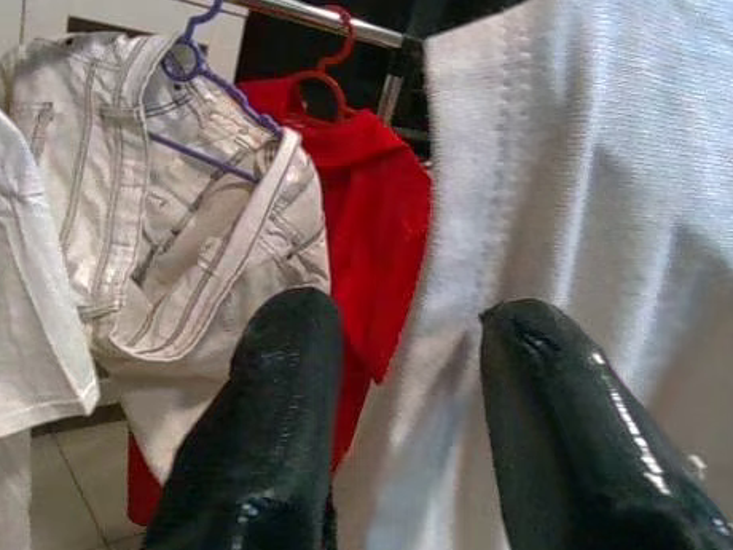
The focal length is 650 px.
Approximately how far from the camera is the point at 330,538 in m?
0.066

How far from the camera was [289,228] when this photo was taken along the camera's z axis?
64.7 cm

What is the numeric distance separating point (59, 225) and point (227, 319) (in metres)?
0.182

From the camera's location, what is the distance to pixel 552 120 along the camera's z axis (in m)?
0.098

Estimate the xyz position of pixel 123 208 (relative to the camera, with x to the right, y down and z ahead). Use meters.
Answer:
(-0.227, -0.062, 0.601)

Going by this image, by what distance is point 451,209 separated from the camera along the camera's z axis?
0.103 m

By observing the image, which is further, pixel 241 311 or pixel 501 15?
pixel 241 311

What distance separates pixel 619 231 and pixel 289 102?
655 mm

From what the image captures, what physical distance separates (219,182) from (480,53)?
1.949ft

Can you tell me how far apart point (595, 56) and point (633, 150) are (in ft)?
0.052

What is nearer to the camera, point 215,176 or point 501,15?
point 501,15

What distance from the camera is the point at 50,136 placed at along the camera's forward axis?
60.3 cm

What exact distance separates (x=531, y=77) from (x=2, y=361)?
0.524 m

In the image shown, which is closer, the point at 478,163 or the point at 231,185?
the point at 478,163

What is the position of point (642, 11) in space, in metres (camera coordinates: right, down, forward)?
(0.043, -0.041, 0.100)

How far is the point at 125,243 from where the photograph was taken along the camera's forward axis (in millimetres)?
596

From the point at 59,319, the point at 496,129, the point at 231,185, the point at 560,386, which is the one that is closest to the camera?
the point at 560,386

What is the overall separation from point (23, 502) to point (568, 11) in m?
0.681

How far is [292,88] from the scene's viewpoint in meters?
0.724

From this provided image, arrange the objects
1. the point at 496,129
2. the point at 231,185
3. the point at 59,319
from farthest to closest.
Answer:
1. the point at 231,185
2. the point at 59,319
3. the point at 496,129

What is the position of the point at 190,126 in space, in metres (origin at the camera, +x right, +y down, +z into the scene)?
(-0.178, -0.149, 0.650)

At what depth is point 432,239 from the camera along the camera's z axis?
0.358 ft

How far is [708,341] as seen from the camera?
0.113 meters
